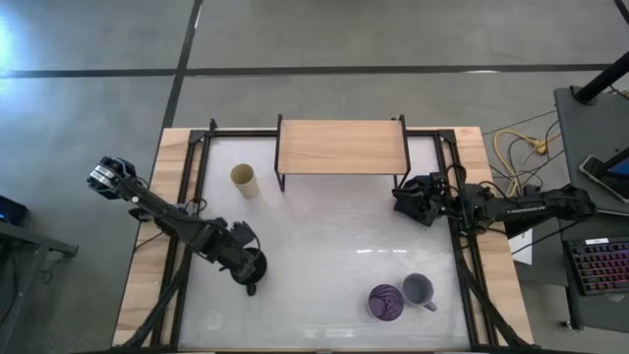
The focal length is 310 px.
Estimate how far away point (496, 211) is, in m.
0.83
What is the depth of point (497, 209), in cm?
82.8
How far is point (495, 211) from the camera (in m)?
0.83
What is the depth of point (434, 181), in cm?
81.1
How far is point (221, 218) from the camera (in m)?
0.89
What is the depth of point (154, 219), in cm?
88.5
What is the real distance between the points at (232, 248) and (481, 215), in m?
0.63
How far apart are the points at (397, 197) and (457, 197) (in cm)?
15.1
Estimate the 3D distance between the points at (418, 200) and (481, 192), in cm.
15.0
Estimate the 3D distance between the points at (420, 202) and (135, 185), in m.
0.67
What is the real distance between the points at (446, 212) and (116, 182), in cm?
81.3
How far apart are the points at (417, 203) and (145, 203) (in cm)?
65.0
